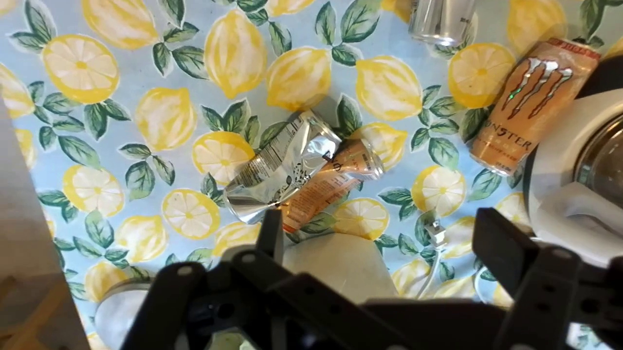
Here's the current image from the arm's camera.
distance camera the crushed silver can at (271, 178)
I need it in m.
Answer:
0.413m.
